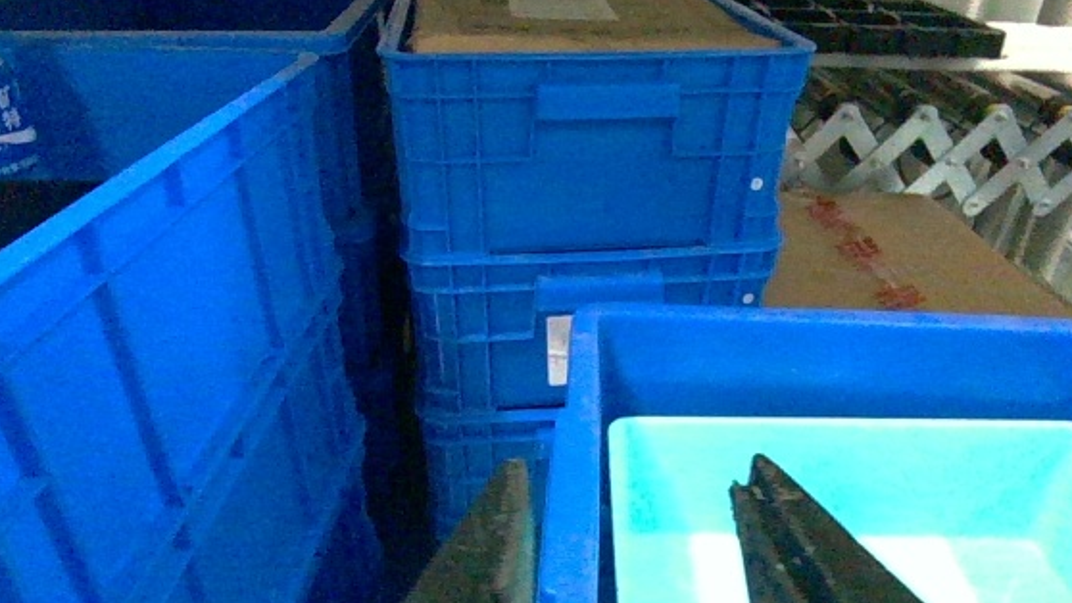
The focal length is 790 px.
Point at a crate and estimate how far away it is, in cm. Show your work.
Location: (527, 150)
Edges: (393, 114), (787, 132)
Size in pixels = sqrt((787 - 393)^2 + (132 - 114)^2) = 394 px
Real size ≈ 29.6 cm
Depth = focal length * real size / size in pixels = 790 * 29.6 / 394 = 59.4 cm
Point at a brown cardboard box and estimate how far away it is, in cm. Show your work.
Location: (475, 6)
Edges: (417, 7), (719, 7)
Size in pixels = 719 - 417 = 302 px
Real size ≈ 27.6 cm
Depth = focal length * real size / size in pixels = 790 * 27.6 / 302 = 72.2 cm
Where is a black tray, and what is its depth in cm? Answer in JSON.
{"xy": [842, 31], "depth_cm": 115.0}
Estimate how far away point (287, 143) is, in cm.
47.7
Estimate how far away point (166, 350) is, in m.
0.347
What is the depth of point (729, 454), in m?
0.507
